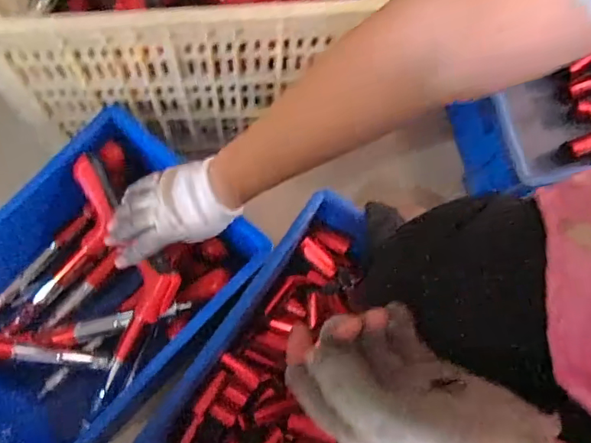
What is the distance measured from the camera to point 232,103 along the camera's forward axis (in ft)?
2.190

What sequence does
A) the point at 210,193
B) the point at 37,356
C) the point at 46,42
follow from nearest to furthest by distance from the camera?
the point at 210,193 < the point at 46,42 < the point at 37,356

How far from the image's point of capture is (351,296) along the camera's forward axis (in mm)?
638

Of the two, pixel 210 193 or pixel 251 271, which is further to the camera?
pixel 251 271

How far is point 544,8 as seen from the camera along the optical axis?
0.977 feet

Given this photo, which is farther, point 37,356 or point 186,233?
point 37,356

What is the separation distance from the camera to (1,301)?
0.657 metres

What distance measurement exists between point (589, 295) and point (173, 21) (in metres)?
0.438

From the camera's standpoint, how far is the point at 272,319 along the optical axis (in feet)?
2.217

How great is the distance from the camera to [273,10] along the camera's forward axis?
51.2 cm

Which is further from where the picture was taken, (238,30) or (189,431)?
(189,431)

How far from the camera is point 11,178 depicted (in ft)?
4.065

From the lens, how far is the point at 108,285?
66.6cm

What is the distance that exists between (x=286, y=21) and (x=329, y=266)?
300mm

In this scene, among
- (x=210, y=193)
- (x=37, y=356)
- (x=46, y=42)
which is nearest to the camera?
(x=210, y=193)

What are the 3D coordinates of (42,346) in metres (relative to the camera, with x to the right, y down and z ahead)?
(-0.340, 0.168, 0.595)

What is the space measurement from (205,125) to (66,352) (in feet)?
1.261

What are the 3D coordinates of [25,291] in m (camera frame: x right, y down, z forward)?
(-0.404, 0.103, 0.666)

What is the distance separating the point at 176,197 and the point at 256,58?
0.208 m

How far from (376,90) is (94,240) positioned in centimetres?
44.6

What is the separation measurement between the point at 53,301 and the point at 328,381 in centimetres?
55.3

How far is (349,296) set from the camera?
642 mm

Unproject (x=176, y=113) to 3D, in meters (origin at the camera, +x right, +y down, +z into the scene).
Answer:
(-0.172, -0.151, 0.684)
